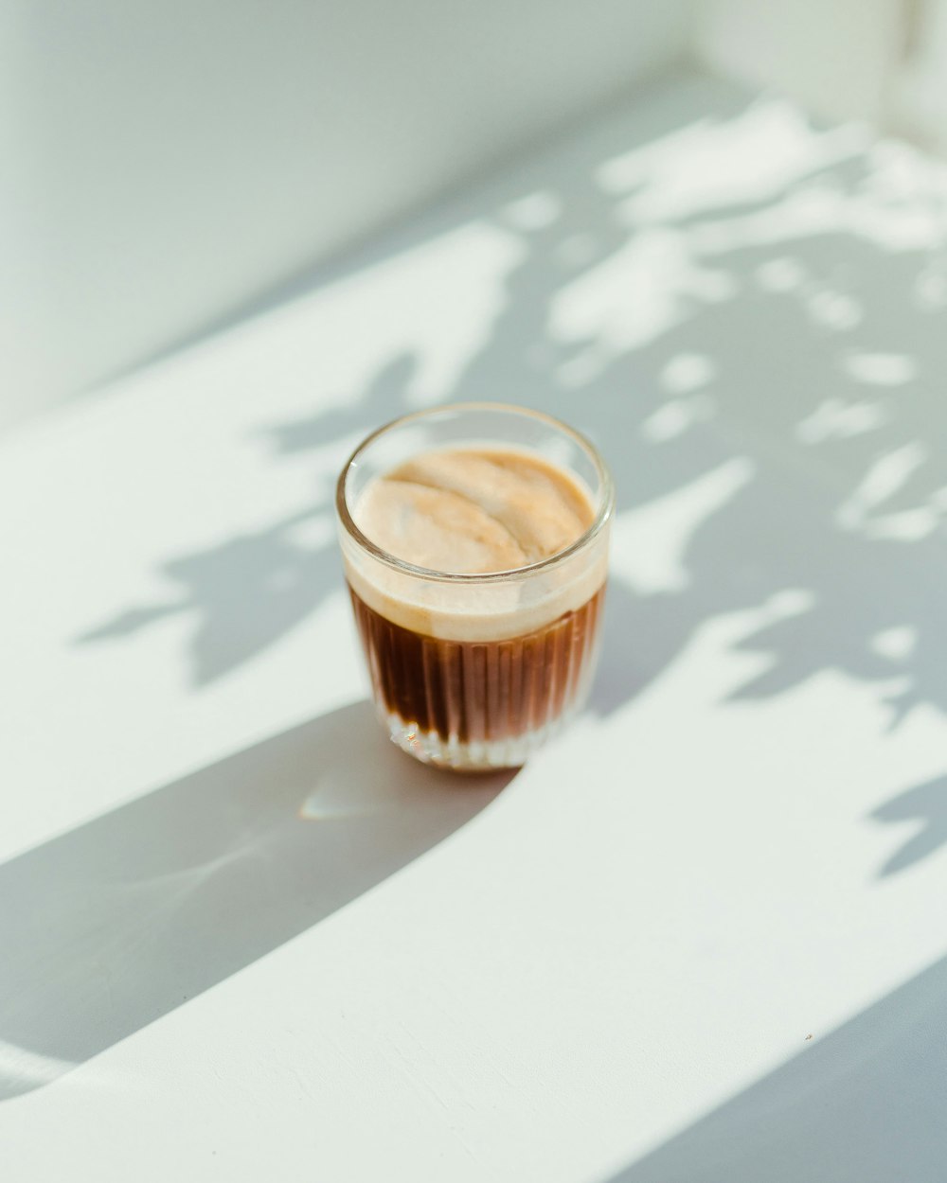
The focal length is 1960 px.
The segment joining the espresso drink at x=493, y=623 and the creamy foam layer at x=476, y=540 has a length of 2.8 centimeters.
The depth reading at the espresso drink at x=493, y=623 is 54.2 centimeters.
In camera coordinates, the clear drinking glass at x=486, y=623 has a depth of 54.1 centimeters.
